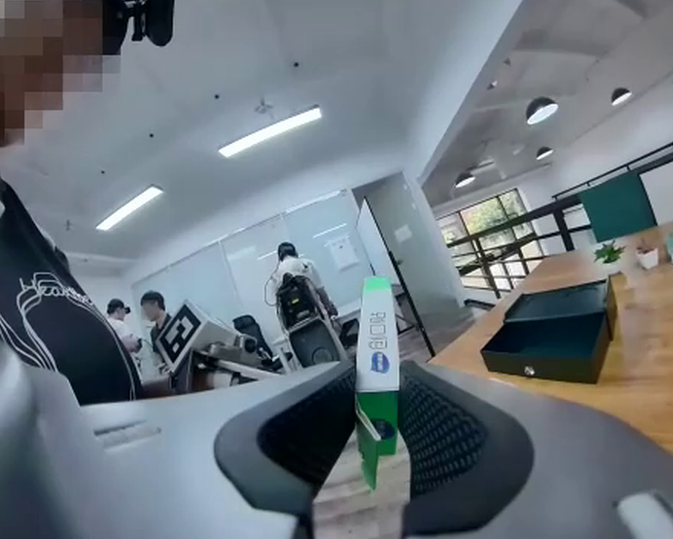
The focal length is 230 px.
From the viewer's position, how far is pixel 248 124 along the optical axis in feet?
9.547

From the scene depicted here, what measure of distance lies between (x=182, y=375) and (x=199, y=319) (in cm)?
6.1

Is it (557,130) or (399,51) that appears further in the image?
(557,130)

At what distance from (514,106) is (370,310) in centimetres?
598.5

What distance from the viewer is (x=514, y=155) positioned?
175.21 inches

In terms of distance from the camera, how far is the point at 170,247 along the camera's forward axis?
3.816 m

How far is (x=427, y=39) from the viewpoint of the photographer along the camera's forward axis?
1575 millimetres

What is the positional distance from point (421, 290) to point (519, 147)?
4928 millimetres

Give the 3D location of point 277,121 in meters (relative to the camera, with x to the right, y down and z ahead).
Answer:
(-0.676, -1.532, 2.184)

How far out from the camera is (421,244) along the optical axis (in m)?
3.462

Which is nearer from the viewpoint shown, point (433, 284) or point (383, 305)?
point (383, 305)

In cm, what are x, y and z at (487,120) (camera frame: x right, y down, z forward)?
(314.5, -325.0, 369.2)

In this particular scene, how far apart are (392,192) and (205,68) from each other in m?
3.122

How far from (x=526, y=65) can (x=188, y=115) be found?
17.772 ft

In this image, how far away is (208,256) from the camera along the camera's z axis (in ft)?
12.194

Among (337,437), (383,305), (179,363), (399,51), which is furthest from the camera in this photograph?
(399,51)

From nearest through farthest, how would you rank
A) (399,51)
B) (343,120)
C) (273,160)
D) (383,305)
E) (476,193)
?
(383,305), (399,51), (343,120), (273,160), (476,193)

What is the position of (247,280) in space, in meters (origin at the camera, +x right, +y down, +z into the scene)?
(-1.391, 0.185, 3.586)

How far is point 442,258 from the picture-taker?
3.194 meters

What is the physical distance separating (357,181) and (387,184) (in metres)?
0.573

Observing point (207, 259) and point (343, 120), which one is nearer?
point (343, 120)

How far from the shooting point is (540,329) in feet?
1.254

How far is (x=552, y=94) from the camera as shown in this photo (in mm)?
2783
